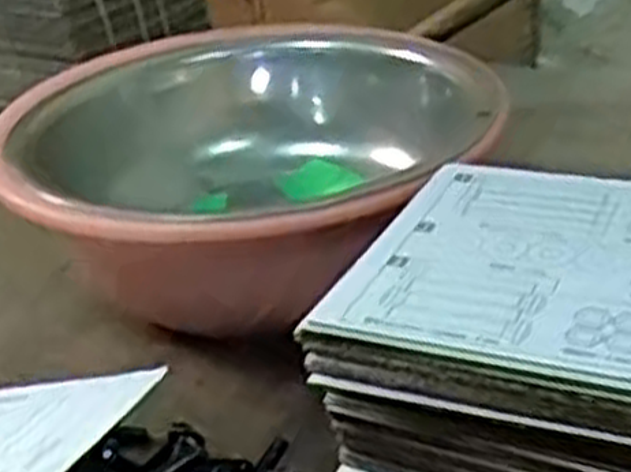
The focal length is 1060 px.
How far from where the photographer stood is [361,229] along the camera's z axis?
65.0 cm

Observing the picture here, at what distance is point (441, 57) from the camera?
858mm

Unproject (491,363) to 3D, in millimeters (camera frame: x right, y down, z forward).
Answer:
(81, 59, 482)

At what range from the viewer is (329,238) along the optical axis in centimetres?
65.8

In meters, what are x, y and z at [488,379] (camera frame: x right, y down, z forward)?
(0.080, 0.067, 0.485)

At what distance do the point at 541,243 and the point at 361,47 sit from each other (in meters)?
0.384

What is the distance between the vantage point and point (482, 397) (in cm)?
49.2

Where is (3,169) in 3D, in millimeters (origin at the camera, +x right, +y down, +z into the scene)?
(-211, -44, 742)

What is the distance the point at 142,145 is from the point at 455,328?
0.430 m

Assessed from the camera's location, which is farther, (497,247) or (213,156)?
(213,156)

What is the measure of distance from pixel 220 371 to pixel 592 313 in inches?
12.64

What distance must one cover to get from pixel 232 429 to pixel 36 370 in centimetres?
17.1

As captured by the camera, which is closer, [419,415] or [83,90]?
[419,415]

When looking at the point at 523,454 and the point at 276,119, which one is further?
the point at 276,119

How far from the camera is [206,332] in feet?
2.492

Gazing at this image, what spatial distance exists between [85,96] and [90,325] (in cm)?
17.2

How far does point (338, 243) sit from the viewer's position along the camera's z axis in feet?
2.167

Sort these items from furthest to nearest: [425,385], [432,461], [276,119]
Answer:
[276,119]
[432,461]
[425,385]

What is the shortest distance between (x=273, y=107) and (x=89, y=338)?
24.7 centimetres

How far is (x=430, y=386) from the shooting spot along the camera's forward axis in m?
0.503

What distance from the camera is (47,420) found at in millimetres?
577

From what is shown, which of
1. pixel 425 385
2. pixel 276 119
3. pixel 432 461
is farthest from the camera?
pixel 276 119

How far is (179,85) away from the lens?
2.820ft
